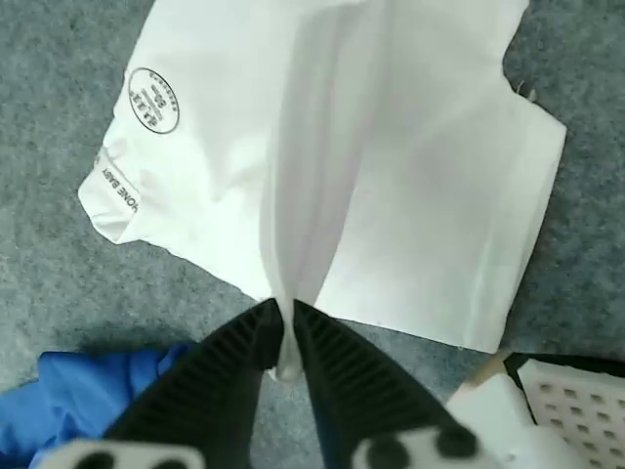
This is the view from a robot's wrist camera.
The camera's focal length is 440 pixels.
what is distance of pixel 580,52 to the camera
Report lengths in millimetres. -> 189 mm.
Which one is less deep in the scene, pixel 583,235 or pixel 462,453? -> Pixel 462,453.
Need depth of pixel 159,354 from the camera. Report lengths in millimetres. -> 238 mm.
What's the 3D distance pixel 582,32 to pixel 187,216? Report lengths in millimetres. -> 190 mm.
